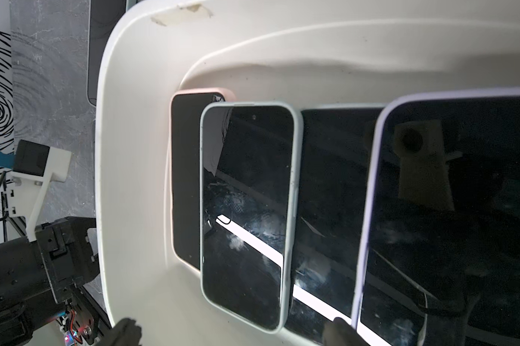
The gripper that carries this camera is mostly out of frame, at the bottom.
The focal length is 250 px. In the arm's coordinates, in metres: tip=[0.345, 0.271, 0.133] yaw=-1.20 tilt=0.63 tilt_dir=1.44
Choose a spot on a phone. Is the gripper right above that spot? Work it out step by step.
Phone: at (250, 134)
Where the gripper would land: (300, 253)
Error right in the image ≈ -0.034 m
Error up in the image ≈ 0.070 m
Image right, in the arm's axes = (cos(yaw), sin(yaw)) = (cos(-1.20), sin(-1.20)) = (0.362, -0.932)
Image up, in the arm's axes = (-sin(yaw), cos(yaw)) = (0.932, 0.362)
Move = error right · image right + error up · image up = -0.034 · (0.362, -0.932) + 0.070 · (0.932, 0.362) = (0.053, 0.057) m
Goal = tip + move = (0.345, 0.271) + (0.053, 0.057) = (0.398, 0.328) m
Distance to move = √(0.053² + 0.057²) = 0.078 m
Lined up (within 0.02 m)? 0.078 ≥ 0.02, so no
